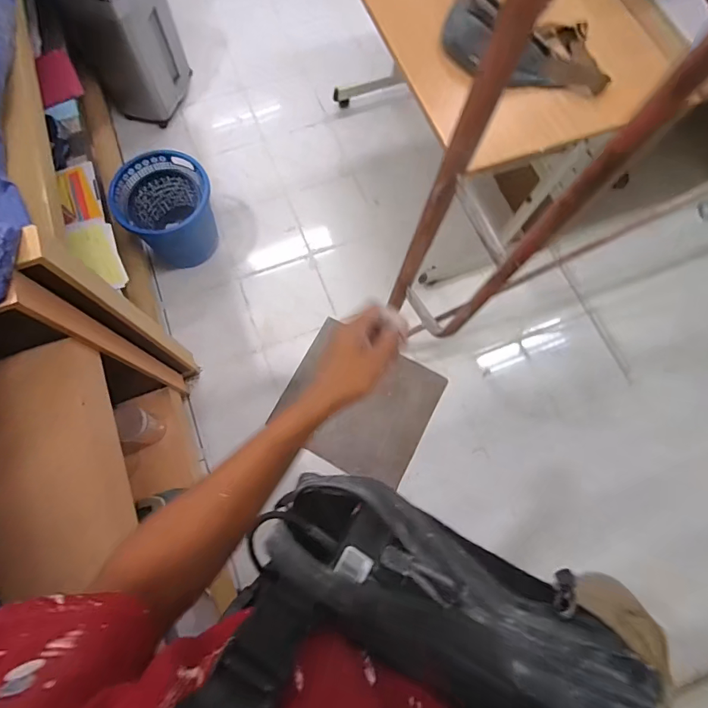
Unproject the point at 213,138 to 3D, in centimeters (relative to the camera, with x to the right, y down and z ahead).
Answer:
(-63.5, -96.8, 175.4)

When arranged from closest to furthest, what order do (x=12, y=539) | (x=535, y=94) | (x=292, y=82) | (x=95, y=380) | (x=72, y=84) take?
(x=12, y=539) < (x=95, y=380) < (x=535, y=94) < (x=72, y=84) < (x=292, y=82)

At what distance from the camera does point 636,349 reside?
1.632 m

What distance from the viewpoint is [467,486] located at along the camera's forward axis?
142.5 centimetres

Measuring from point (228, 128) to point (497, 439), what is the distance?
1724 millimetres

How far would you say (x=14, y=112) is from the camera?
0.801 metres

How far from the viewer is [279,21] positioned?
6.324ft

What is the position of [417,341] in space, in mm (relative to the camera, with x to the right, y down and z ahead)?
(229, -52, 1546)

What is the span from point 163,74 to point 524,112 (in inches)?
56.70

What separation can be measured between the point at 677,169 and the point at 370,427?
68.10 inches

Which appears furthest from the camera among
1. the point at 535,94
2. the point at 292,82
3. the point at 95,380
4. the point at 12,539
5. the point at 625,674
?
the point at 292,82

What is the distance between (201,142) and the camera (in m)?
1.730

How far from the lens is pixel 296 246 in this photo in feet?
5.299

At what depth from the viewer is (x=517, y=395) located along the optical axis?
4.810 ft

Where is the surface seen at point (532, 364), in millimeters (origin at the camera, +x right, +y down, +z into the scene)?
(610, 31, 1475)

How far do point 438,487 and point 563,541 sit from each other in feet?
1.303

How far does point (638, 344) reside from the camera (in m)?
1.618

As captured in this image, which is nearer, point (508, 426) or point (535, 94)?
point (535, 94)

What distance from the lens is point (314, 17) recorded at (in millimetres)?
1949

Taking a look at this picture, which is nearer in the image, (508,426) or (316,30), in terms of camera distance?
(508,426)

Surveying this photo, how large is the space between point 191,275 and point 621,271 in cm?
174.5

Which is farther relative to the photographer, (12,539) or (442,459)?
(442,459)

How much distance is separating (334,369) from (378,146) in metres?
1.581
